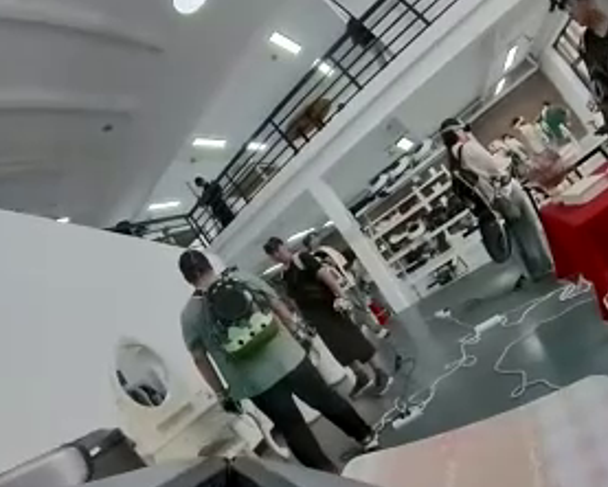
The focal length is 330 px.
**How far is pixel (418, 130) from me, looking through this camera? Use cm.**
584 cm from the camera.

**Distance of pixel (231, 428) from the lens? Use cm.**
I'd say 228 cm.

**How far is it from pixel (77, 336) over to pixel (231, 428)? Use cm.**
146 cm

**Give me the direct distance from pixel (18, 194) to pixel (418, 130). Use cm.**
~785 cm

**Which sits in front relative to the camera, pixel (29, 479) or pixel (462, 69)?**
Should be pixel (29, 479).

**depth from camera for pixel (113, 88)
Use cm.**
About 523 cm from the camera.

**the depth at pixel (18, 194)? Use cm.**
526 cm.

**From the viewpoint of this shot, is pixel (77, 336) under 500 cm away? True or false?**
True.

